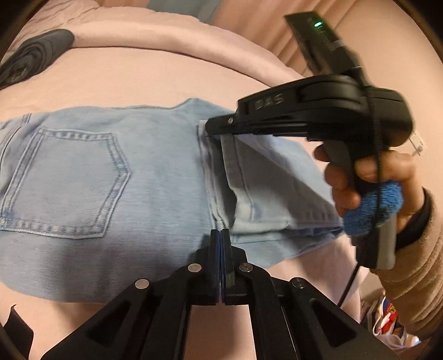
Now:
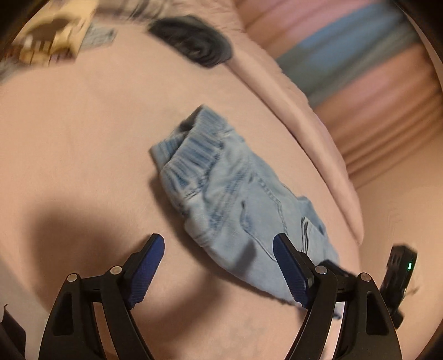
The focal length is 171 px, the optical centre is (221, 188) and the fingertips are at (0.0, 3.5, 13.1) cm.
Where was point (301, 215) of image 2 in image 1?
[187, 123]
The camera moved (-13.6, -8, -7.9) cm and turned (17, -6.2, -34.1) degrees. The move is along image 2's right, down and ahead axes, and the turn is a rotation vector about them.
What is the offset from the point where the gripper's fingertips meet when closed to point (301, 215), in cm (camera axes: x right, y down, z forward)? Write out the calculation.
Same point in image 1: (187, 123)
Lens distortion: too large to triangulate
Estimated depth ≈ 28.6 cm
Right of the camera ≈ 14.8 cm
Down from the camera ≈ 4.9 cm
From the fingertips = (right, down, depth) - fingertips = (14.8, 4.9, 28.6) - (0.0, 3.5, 13.1) = (14.8, 1.4, 15.5) cm
If I closed now, would that point be between the fingertips? no
